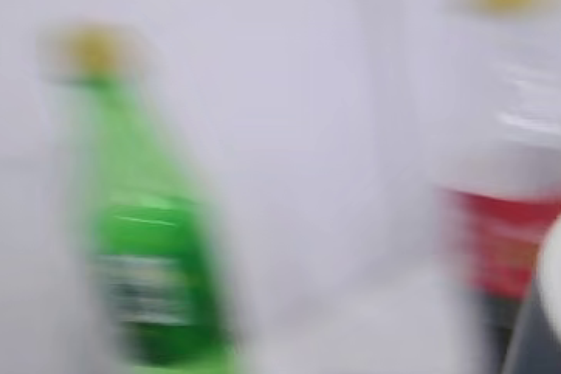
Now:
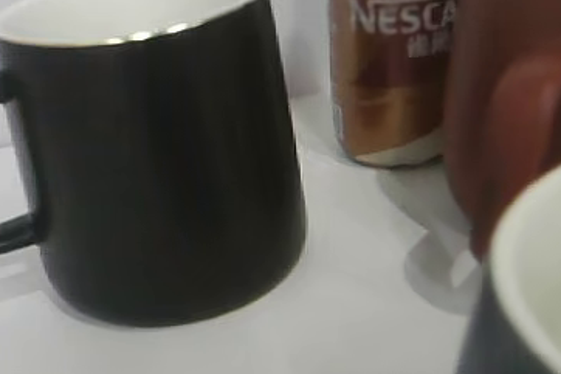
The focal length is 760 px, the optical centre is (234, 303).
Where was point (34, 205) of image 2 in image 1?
out of view
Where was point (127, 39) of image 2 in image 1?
out of view
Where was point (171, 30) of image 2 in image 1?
out of view
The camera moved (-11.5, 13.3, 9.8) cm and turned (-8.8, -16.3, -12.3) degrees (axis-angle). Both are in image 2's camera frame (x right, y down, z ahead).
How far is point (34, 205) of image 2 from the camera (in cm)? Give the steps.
Match in image 1: out of view, so can't triangulate
Depth ~ 22.8 cm
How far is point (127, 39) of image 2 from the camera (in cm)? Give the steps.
Match in image 1: out of view, so can't triangulate
Depth ~ 18.7 cm
